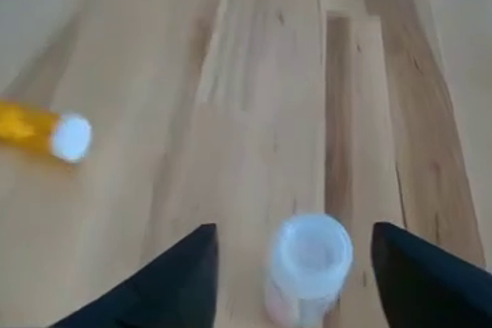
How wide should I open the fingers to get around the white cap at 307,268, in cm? 3.0 cm
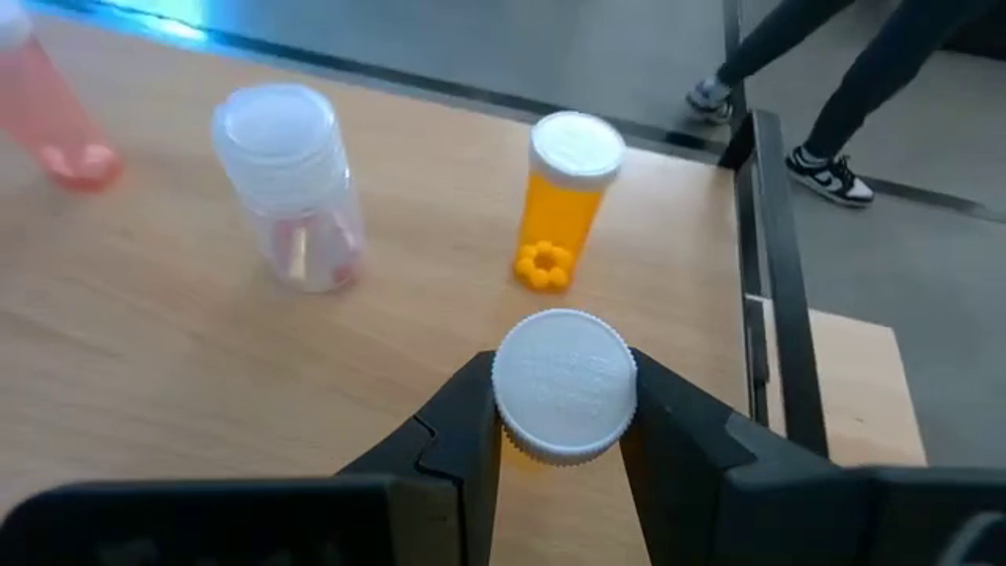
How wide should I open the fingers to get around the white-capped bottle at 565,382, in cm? 2.5 cm
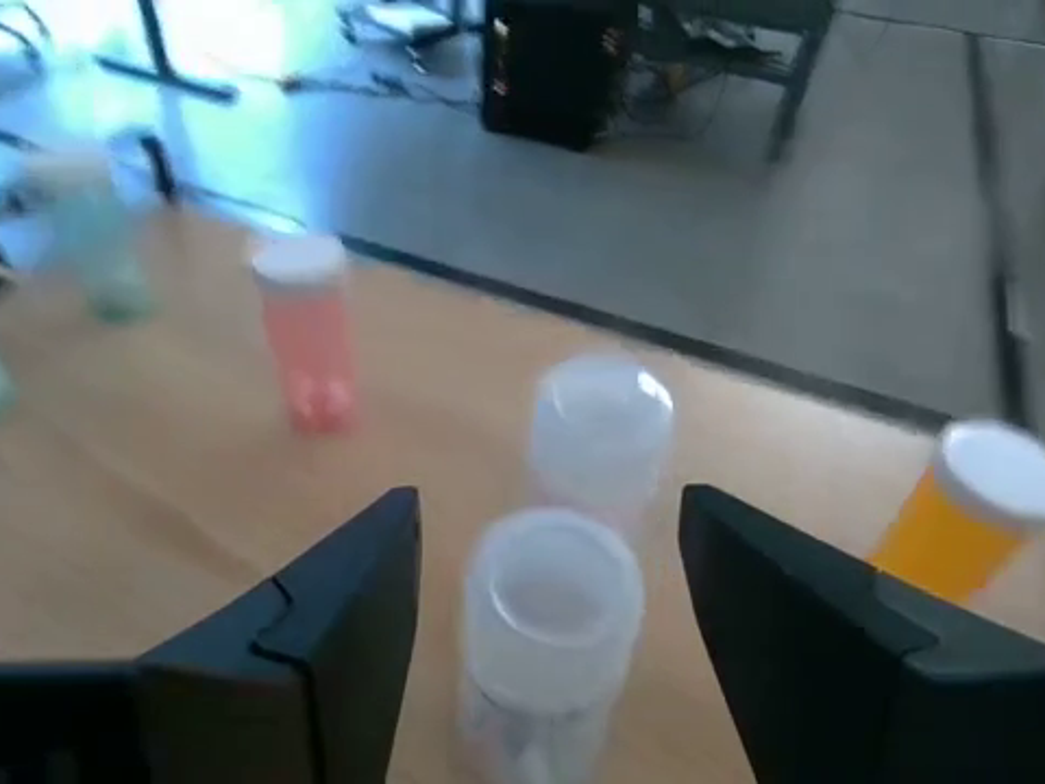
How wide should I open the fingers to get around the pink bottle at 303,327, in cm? 2.4 cm
